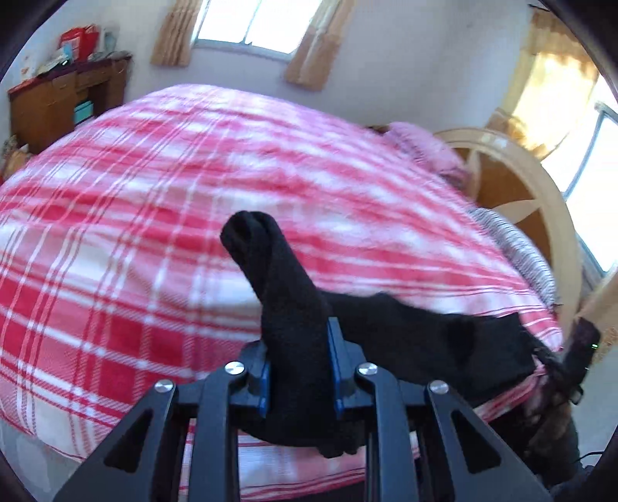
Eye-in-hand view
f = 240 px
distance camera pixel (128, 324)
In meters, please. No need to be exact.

0.16 m.

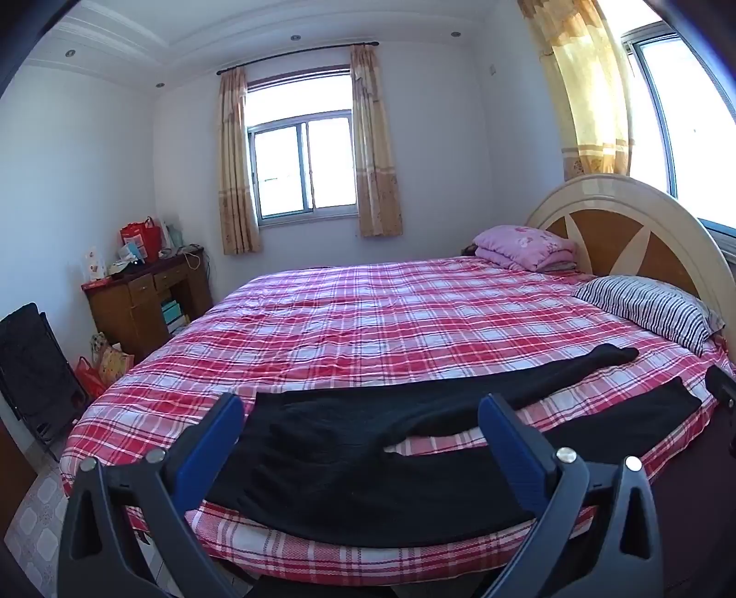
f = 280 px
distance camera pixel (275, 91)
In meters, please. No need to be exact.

2.03 m.

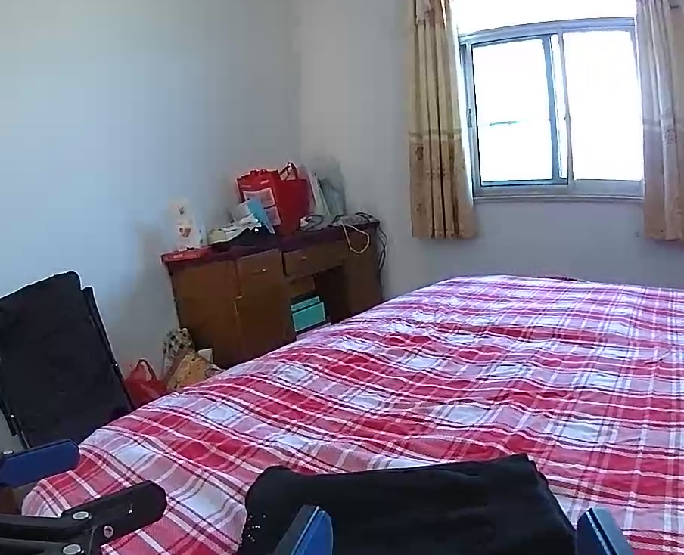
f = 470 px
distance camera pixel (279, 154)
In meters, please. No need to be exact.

3.05 m.

